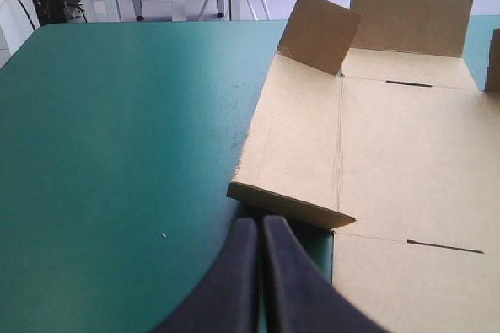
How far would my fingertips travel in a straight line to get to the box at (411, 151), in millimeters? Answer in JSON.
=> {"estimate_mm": 372}
